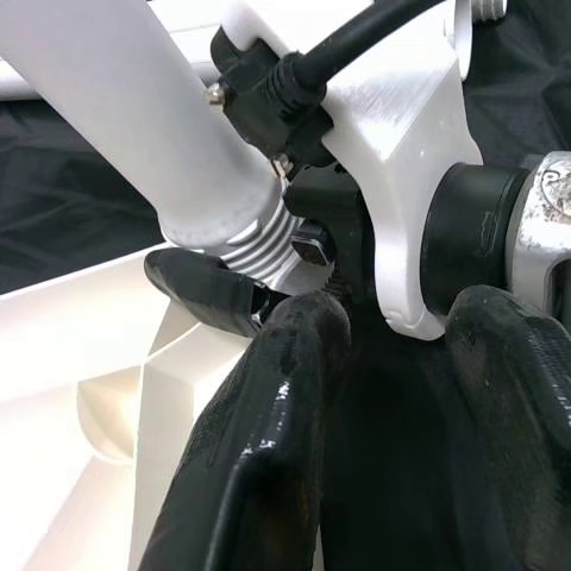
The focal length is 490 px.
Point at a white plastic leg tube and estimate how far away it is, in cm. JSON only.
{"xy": [102, 60], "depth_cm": 9.3}
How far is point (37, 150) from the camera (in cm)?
30.2
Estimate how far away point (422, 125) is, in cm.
10.6
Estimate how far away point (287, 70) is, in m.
0.083
